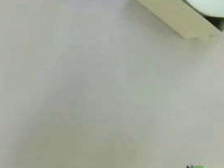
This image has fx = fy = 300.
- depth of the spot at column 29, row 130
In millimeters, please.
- Estimated at 327 millimeters.
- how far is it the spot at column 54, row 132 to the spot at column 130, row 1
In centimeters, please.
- Approximately 17.1 centimeters.
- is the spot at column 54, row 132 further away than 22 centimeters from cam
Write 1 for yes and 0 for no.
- 1
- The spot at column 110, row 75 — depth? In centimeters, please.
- Close to 33.4 centimeters.
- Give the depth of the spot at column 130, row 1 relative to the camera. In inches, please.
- That's 13.1 inches.
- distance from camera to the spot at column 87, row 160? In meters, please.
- The depth is 0.336 meters.
